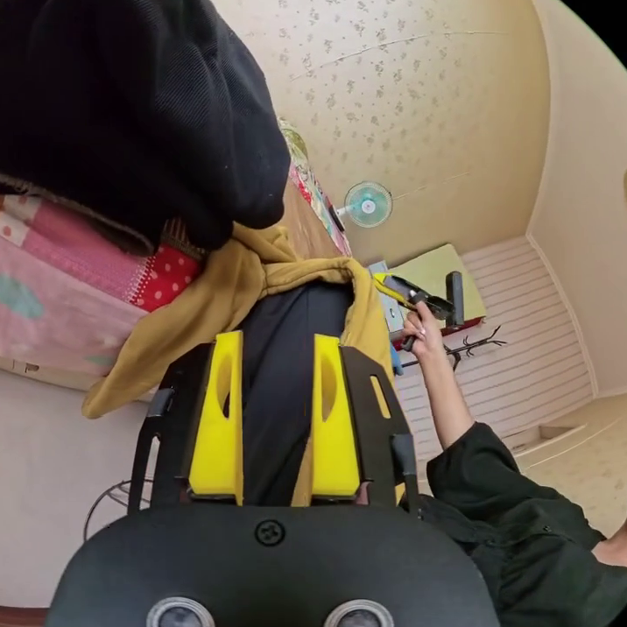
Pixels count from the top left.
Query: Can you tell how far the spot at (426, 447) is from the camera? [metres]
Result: around 3.006 metres
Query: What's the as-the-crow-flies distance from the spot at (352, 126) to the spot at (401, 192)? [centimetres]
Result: around 98.7 centimetres
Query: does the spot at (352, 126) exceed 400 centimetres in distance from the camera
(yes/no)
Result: no
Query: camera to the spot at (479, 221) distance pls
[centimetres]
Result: around 300.0 centimetres
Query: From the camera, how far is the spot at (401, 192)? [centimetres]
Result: around 254.4 centimetres
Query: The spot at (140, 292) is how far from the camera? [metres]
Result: around 0.250 metres
